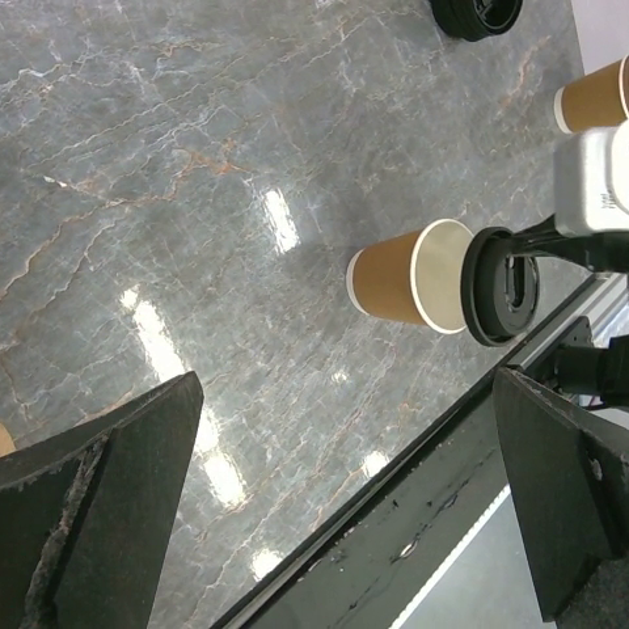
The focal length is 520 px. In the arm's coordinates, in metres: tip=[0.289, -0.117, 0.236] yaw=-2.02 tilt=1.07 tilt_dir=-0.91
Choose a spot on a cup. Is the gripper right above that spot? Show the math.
Cup: pixel (402, 278)
Going straight down, the gripper lands at: (123, 353)
Offset right in the image ≈ 0.176 m
Offset up in the image ≈ 0.052 m
Image right, in the arm's axes = (cos(yaw), sin(yaw)) = (cos(-2.02), sin(-2.02)) = (-0.434, -0.901)
Image up, in the arm's axes = (-sin(yaw), cos(yaw)) = (0.901, -0.434)
Move = offset right × image right + offset up × image up = 0.176 × (-0.434, -0.901) + 0.052 × (0.901, -0.434) = (-0.030, -0.181) m
New position = tip + move = (0.289, -0.117) + (-0.030, -0.181) = (0.259, -0.298) m
Distance to move = √((-0.030)² + (-0.181)²) = 0.183 m
Lined up (within 0.02 m)? 0.183 ≥ 0.02, so no
